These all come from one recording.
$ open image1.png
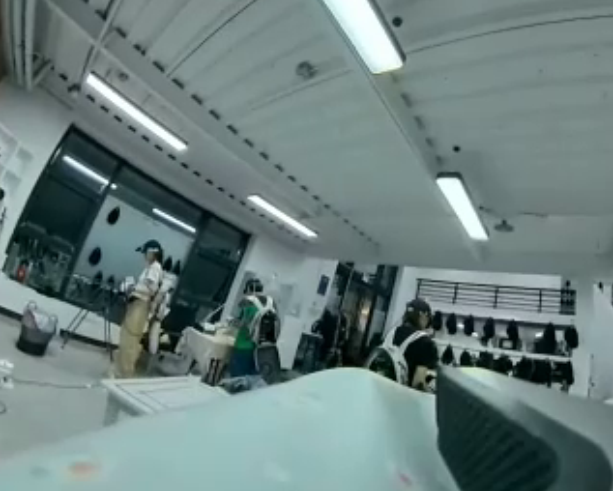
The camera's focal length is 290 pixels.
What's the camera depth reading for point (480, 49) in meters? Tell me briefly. The z-distance from the camera to point (480, 49) is 1.24 meters.
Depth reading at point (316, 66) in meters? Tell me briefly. Looking through the camera, point (316, 66) is about 1.92 meters away.
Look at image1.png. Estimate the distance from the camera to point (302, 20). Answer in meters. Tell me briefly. By my estimate, point (302, 20) is 1.59 meters from the camera.
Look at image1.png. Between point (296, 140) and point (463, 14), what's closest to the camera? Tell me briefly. Depth-wise, of point (296, 140) and point (463, 14), the nearer is point (463, 14).
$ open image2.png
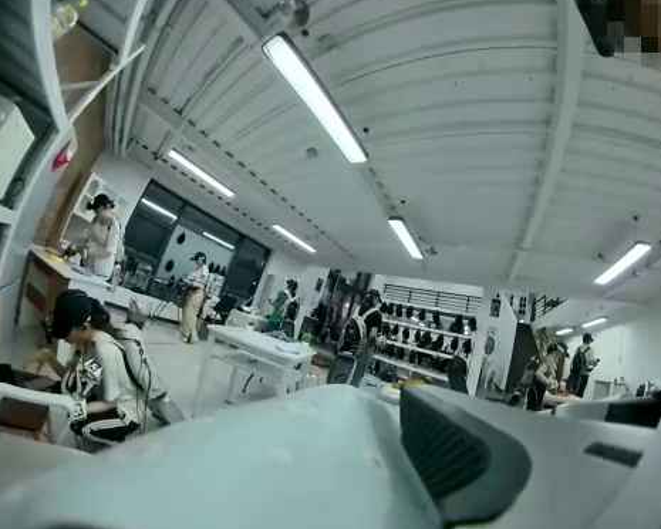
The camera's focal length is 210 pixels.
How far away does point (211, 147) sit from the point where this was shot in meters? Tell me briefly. Point (211, 147) appears at a camera distance of 2.88 meters.
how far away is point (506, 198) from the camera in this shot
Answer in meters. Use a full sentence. In this image, the depth of point (506, 198) is roughly 1.89 meters.
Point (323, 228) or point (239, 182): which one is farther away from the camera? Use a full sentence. Between point (323, 228) and point (239, 182), the more distant from the lens is point (323, 228).
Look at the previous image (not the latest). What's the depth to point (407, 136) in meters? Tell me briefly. The distance from the camera to point (407, 136) is 1.94 meters.
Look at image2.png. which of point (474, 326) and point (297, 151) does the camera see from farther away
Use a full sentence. Of the two, point (474, 326) and point (297, 151), the farther is point (474, 326).
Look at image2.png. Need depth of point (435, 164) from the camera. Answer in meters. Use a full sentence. Relative to the camera, point (435, 164) sits at a depth of 1.99 meters.
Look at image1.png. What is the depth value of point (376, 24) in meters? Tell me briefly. The picture puts point (376, 24) at a depth of 1.07 meters.
